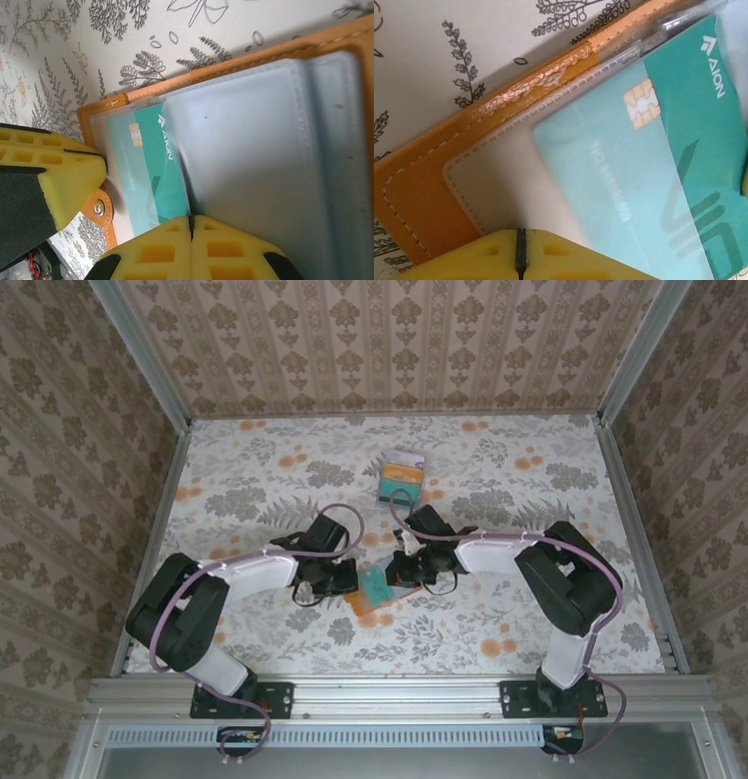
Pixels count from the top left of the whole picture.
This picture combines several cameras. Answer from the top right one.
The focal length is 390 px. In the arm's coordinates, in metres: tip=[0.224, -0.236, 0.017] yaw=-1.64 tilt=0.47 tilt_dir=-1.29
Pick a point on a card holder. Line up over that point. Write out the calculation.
Card holder: pixel (413, 200)
Spot straight below the gripper: (510, 237)
Offset right in the image ≈ -0.023 m
Offset up in the image ≈ 0.018 m
Image right, in the arm's axes = (cos(yaw), sin(yaw)) = (cos(-1.64), sin(-1.64)) = (-0.069, -0.998)
Image up, in the arm's axes = (-sin(yaw), cos(yaw)) = (0.998, -0.069)
Move = offset right · image right + offset up · image up = -0.023 · (-0.069, -0.998) + 0.018 · (0.998, -0.069) = (0.020, 0.022) m
Target = tip + move = (0.224, -0.236) + (0.020, 0.022) = (0.244, -0.214) m
Length of the move = √(0.020² + 0.022²) = 0.030 m
Lined up already (within 0.02 m)? 0.030 ≥ 0.02, so no
